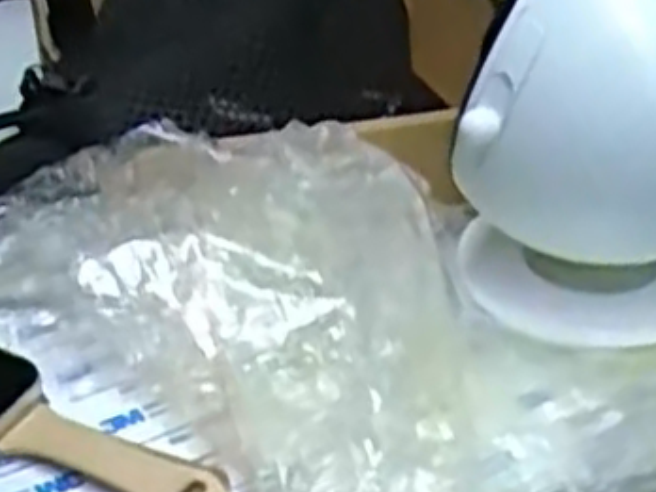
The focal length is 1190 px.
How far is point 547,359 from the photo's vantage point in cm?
36.3

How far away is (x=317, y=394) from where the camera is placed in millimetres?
321

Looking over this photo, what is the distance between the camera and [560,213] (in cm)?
34.3

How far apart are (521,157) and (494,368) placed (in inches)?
2.54

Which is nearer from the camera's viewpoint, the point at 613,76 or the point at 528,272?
the point at 613,76

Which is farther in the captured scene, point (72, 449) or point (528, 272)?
point (528, 272)

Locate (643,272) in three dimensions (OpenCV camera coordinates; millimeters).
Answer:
(100, 9, 388)

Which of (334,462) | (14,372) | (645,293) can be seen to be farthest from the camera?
(645,293)

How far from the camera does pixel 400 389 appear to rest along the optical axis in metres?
0.316

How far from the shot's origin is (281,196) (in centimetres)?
36.6

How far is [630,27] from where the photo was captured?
322 millimetres

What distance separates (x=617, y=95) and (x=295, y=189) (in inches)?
3.91

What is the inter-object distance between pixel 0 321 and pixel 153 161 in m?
0.069

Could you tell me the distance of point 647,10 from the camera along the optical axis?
32.1 cm

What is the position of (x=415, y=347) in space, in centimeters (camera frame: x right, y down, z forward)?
(2.4, 2.8, 33.2)

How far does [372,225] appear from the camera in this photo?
35.4 cm

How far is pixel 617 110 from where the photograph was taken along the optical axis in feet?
1.064

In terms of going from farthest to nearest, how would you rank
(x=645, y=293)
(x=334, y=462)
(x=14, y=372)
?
1. (x=645, y=293)
2. (x=14, y=372)
3. (x=334, y=462)

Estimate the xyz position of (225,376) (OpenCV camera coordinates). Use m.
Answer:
(-0.029, 0.036, 0.330)

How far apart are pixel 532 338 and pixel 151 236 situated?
4.69 inches

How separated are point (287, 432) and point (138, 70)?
14.1 centimetres

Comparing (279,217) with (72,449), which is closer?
(72,449)
